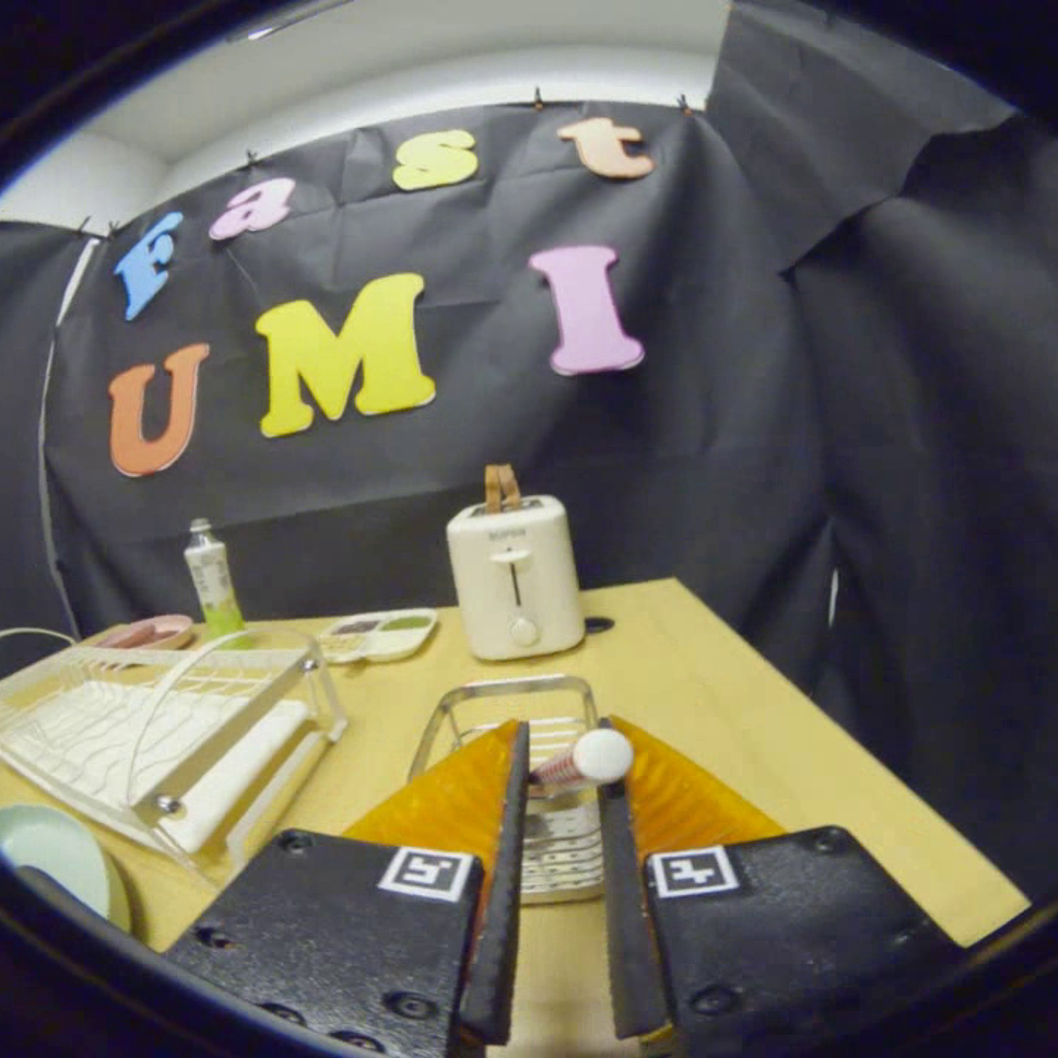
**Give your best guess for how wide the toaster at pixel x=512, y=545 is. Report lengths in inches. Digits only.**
4.8

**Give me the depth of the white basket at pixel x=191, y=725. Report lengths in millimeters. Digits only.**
300

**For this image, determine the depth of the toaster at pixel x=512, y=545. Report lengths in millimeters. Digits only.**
454

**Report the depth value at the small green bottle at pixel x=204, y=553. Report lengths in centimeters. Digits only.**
50.2

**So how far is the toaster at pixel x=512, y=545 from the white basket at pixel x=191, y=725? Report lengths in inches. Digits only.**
15.3

